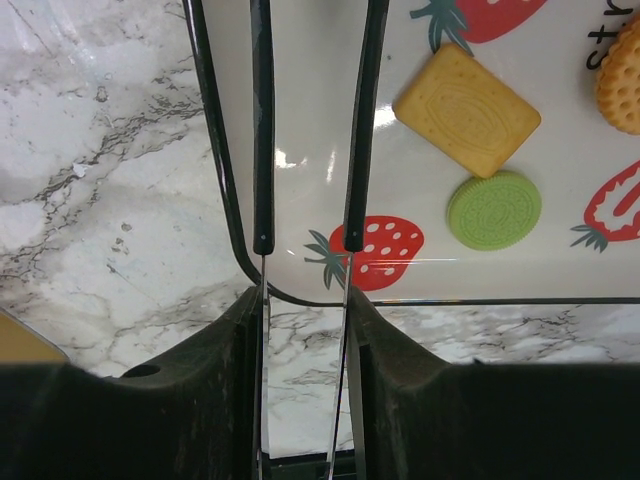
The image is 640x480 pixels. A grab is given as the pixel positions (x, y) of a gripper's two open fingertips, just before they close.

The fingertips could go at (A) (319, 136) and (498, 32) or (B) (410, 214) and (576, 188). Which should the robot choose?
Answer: B

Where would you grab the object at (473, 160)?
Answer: [[415, 160], [554, 106]]

